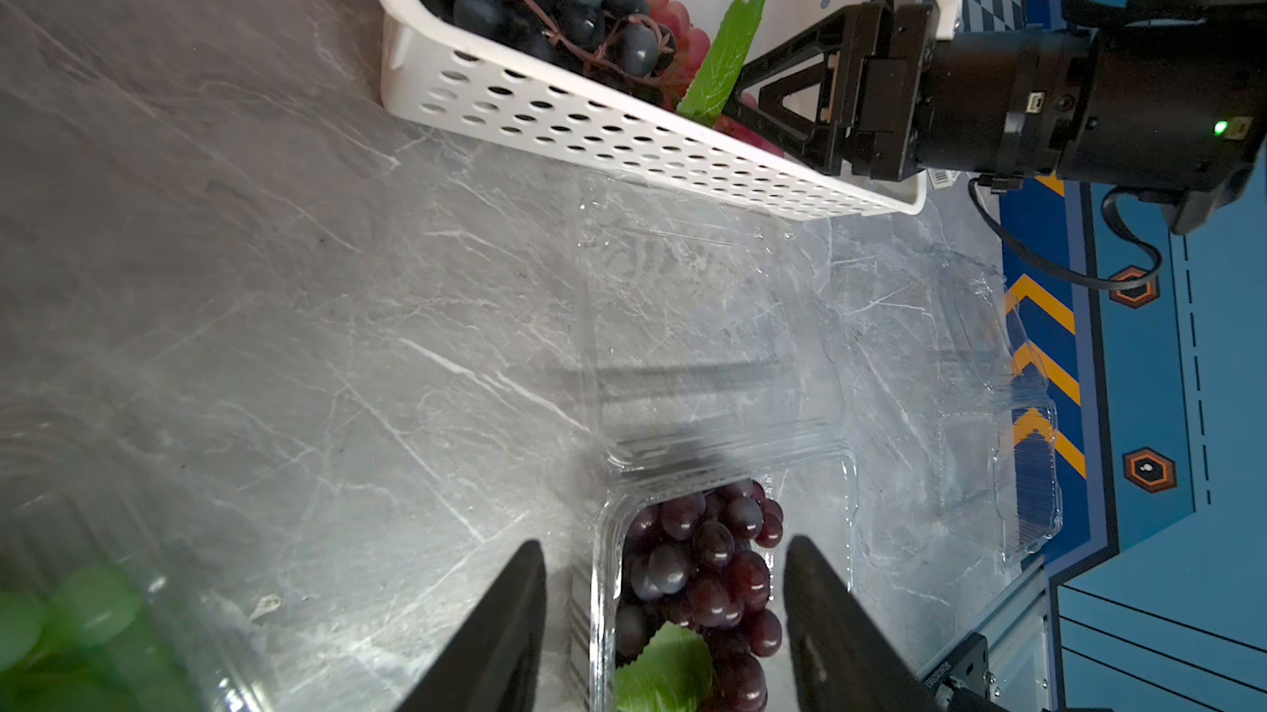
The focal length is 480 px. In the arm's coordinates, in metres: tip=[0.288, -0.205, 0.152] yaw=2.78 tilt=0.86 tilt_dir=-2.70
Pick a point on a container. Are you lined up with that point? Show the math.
Container: pixel (130, 661)
Where the gripper would land, going straight down: (465, 451)
Offset right in the picture ≈ -0.091 m
Offset up in the picture ≈ -0.042 m
Picture right, in the arm's axes = (cos(yaw), sin(yaw)) = (cos(2.78), sin(2.78)) = (-0.935, 0.354)
Picture up, in the arm's axes = (-sin(yaw), cos(yaw)) = (-0.354, -0.935)
Move = offset right × picture right + offset up × picture up = -0.091 × (-0.935, 0.354) + (-0.042) × (-0.354, -0.935) = (0.100, 0.007) m
Goal = tip + move = (0.288, -0.205) + (0.100, 0.007) = (0.388, -0.198) m
Length of the move = √(0.100² + 0.007²) = 0.100 m
Lined up (within 0.02 m)? 0.100 ≥ 0.02, so no
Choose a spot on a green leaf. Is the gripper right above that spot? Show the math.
Green leaf: pixel (663, 687)
Where the gripper would land, going straight down: (465, 451)
Offset right in the picture ≈ 0.064 m
Offset up in the picture ≈ -0.086 m
Picture right, in the arm's axes = (cos(yaw), sin(yaw)) = (cos(2.78), sin(2.78)) = (-0.935, 0.354)
Picture up, in the arm's axes = (-sin(yaw), cos(yaw)) = (-0.354, -0.935)
Move = offset right × picture right + offset up × picture up = 0.064 × (-0.935, 0.354) + (-0.086) × (-0.354, -0.935) = (-0.029, 0.103) m
Goal = tip + move = (0.288, -0.205) + (-0.029, 0.103) = (0.259, -0.102) m
Length of the move = √((-0.029)² + 0.103²) = 0.107 m
Lined up (within 0.02 m)? 0.107 ≥ 0.02, so no
